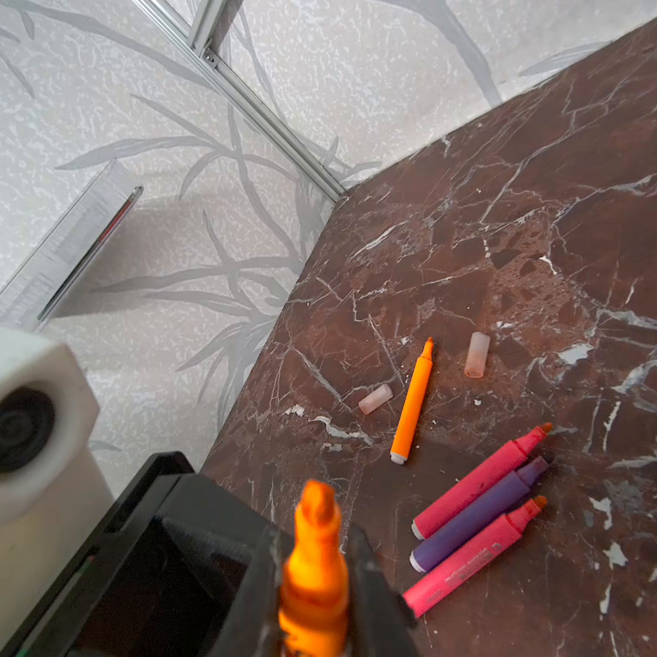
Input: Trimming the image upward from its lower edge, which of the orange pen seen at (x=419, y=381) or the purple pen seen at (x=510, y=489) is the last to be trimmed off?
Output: The orange pen
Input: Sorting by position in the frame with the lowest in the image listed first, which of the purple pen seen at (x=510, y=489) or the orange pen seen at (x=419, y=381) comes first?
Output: The purple pen
